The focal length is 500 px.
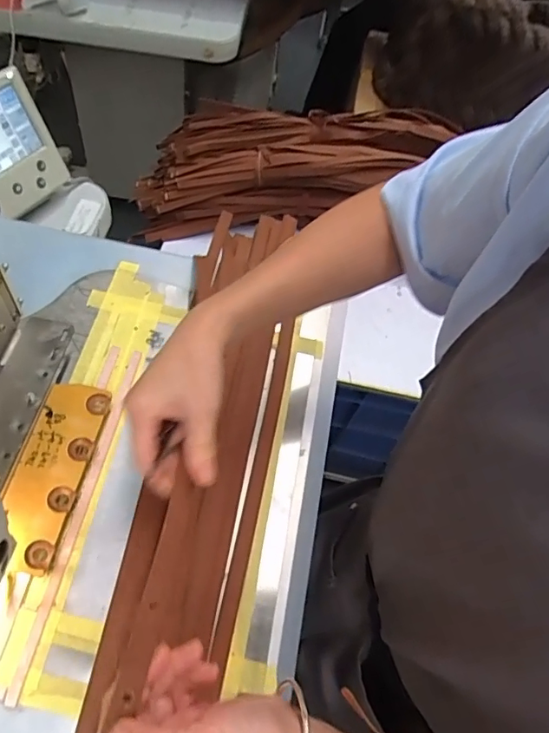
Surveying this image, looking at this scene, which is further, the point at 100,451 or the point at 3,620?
the point at 100,451

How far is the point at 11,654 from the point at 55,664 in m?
0.04

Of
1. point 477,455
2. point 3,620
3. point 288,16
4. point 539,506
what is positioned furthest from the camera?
point 288,16

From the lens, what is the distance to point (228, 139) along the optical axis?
3.599ft

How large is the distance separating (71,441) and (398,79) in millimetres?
1118

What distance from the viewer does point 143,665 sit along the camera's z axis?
0.27 metres

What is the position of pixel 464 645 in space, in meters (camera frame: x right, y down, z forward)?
(0.096, 0.146, 0.265)

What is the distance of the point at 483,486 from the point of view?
0.26 metres

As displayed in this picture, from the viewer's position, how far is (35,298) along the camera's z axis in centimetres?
62.3

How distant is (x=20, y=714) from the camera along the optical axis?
13.79 inches

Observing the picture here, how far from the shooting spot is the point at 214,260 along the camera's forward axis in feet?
2.10

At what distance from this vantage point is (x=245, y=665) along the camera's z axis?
0.40 meters

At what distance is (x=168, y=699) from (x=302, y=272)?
30.8cm

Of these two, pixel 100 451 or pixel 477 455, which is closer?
pixel 477 455

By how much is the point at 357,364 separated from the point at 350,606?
0.61 meters

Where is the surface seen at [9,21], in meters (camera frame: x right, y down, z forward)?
(-0.635, -0.814, 1.164)

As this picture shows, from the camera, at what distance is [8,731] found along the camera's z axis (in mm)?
344

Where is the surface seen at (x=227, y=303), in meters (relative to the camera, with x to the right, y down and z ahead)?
(-0.038, -0.045, 0.372)

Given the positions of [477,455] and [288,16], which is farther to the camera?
[288,16]

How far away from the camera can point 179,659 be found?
0.918 feet

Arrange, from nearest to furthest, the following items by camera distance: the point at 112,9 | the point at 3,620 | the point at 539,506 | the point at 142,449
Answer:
the point at 539,506
the point at 142,449
the point at 3,620
the point at 112,9

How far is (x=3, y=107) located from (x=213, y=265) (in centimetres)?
39.9

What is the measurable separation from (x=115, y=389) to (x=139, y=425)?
0.18m
